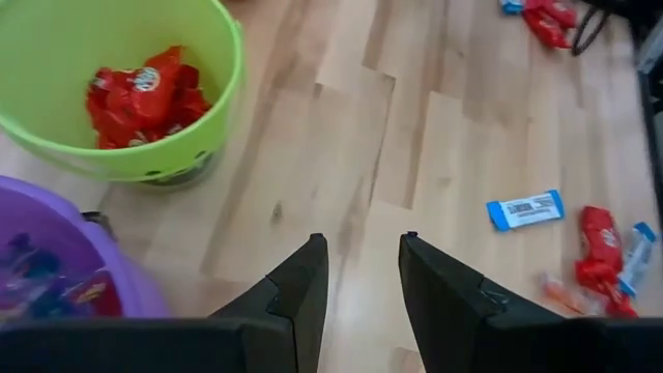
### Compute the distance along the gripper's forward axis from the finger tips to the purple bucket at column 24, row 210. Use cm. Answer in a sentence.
Projected onto the approach axis, the distance from the fingertips to the purple bucket at column 24, row 210 comes to 6.3 cm.

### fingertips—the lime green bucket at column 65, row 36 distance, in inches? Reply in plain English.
Straight-line range from the fingertips to the lime green bucket at column 65, row 36: 10.7 in.

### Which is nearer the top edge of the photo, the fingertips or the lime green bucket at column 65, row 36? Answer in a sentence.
The lime green bucket at column 65, row 36 is closer to the top edge than the fingertips.

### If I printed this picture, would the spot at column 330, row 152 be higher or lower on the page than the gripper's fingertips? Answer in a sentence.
The spot at column 330, row 152 is higher in the picture.

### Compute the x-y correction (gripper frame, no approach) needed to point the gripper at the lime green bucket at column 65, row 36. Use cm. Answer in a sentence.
The in-plane displacement from the gripper axis to the lime green bucket at column 65, row 36 amounts to 20.4 cm left and 7.7 cm up.

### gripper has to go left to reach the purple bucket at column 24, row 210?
yep

